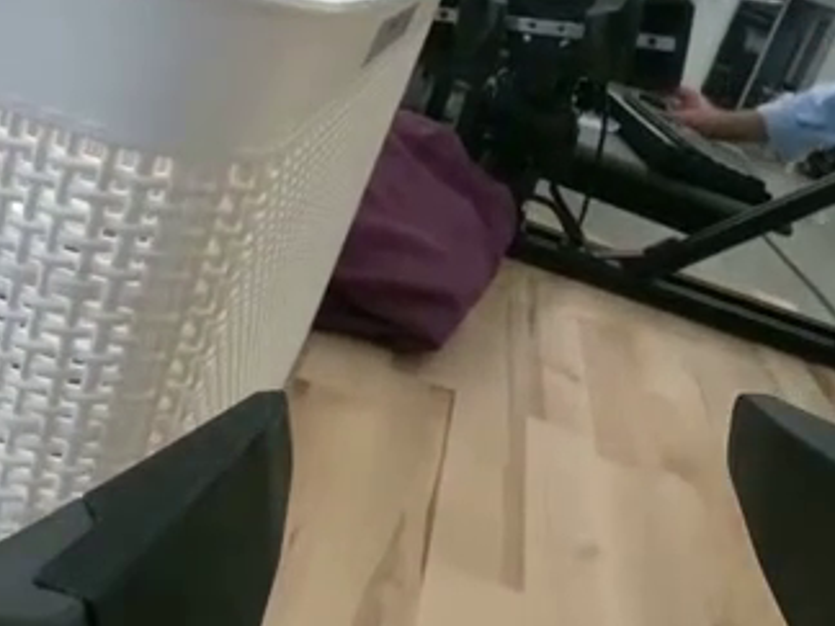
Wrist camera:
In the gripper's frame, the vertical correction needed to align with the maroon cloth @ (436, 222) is 9.3 cm down.
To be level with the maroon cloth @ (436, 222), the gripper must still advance 42.8 cm.
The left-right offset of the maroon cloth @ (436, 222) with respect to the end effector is 1.4 cm to the left.
